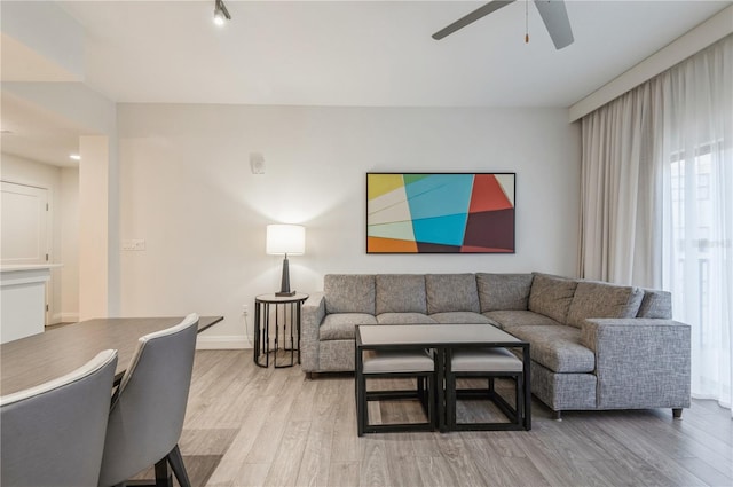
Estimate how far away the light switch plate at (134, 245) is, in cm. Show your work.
Opposite edges: (122, 245), (145, 245)
True span ≈ 24.9 cm
Span in pixels = 145 − 122 = 23 px
Focal length ≈ 330 px
Depth = focal length × true span / span in pixels = 330 × 24.9 / 23 = 357.3 cm
